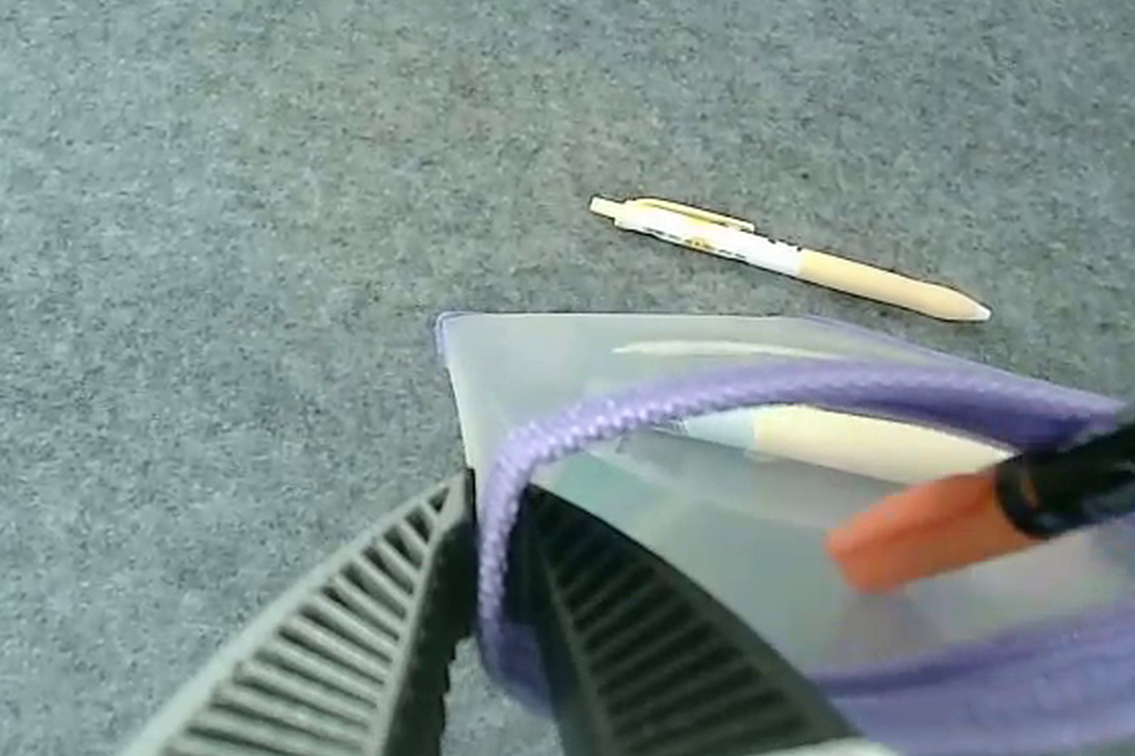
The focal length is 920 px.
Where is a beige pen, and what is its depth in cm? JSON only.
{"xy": [783, 257], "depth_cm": 32.5}
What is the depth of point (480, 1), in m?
0.372
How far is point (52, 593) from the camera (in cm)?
27.0
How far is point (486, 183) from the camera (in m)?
0.337
